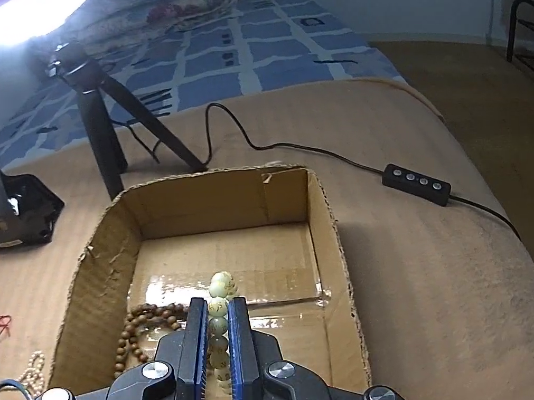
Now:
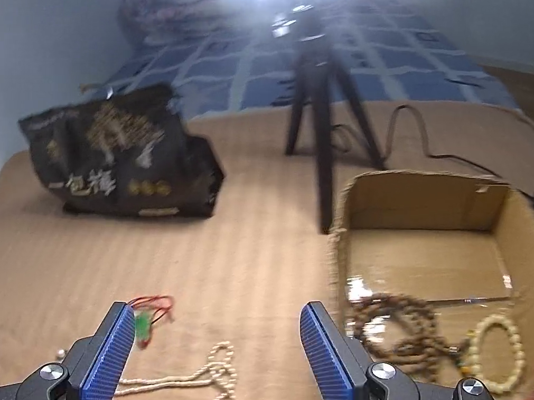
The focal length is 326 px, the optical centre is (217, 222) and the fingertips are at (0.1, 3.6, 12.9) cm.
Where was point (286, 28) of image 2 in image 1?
[56, 67]
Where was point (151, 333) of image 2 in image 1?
out of view
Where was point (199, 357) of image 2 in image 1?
[23, 364]
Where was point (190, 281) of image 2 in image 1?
[25, 301]
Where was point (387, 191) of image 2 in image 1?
[166, 199]
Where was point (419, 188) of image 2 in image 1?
[199, 190]
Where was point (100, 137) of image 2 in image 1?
out of view
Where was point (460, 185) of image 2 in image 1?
[242, 179]
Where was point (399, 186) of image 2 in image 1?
[175, 192]
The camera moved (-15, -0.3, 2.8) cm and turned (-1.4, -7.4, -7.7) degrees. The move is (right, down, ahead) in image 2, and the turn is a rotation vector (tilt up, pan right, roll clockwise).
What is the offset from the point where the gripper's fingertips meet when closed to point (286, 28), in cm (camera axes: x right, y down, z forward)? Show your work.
In image 1: (56, 67)
Lens distortion: too large to triangulate
Depth by eye: about 22.9 cm
Right of the camera: about 5.7 cm
Down from the camera: about -16.0 cm
Offset = (right, down, depth) - fingertips = (5.7, -16.0, 22.9) - (0.1, 3.6, 12.9) = (5.6, -19.6, 10.0) cm
Would the fingertips close on that exact spot? no
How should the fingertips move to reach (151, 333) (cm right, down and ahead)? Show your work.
In image 1: out of view, so can't triangulate
Depth by eye: about 26.7 cm
Right of the camera: about -5.7 cm
Down from the camera: about 9.6 cm
Offset = (right, down, depth) - fingertips = (-5.7, 9.6, 26.7) - (0.1, 3.6, 12.9) = (-5.8, 6.0, 13.8) cm
Would the fingertips close on that exact spot? no
